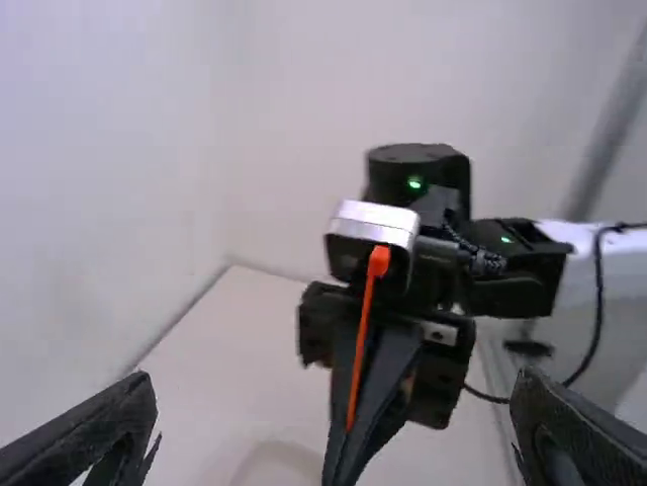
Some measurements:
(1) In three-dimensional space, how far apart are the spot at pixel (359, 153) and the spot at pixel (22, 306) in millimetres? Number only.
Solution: 696
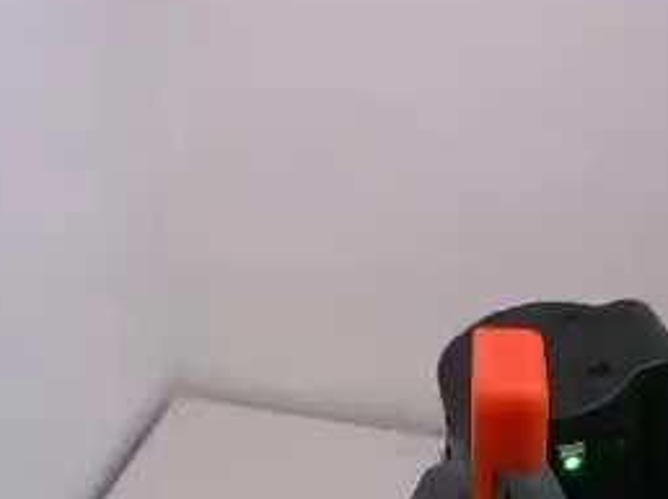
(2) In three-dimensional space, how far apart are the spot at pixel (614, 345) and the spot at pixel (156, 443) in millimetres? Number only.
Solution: 868
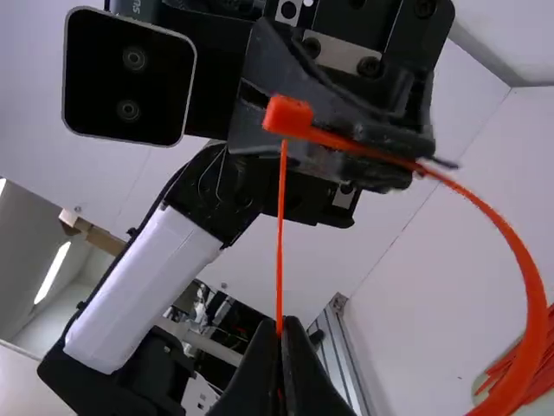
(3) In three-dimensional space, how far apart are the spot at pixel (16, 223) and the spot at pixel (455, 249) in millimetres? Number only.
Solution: 3429
